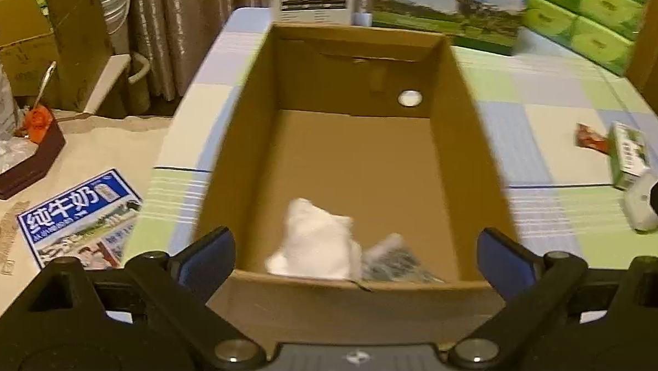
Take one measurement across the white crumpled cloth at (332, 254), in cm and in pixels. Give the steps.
Actual size ≈ 7.2 cm
Opposite edges: (283, 234), (360, 266)
Apparent size = √((360 − 283)² + (266 − 234)²) = 83 px
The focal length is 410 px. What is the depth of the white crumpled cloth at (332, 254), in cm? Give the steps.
Depth = focal length × actual size / apparent size = 410 × 7.2 / 83 = 35.6 cm
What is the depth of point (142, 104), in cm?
156.2
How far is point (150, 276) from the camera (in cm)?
8.2
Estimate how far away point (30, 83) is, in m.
0.860
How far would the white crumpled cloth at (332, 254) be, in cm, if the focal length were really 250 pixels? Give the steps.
Depth = focal length × actual size / apparent size = 250 × 7.2 / 83 = 21.7 cm
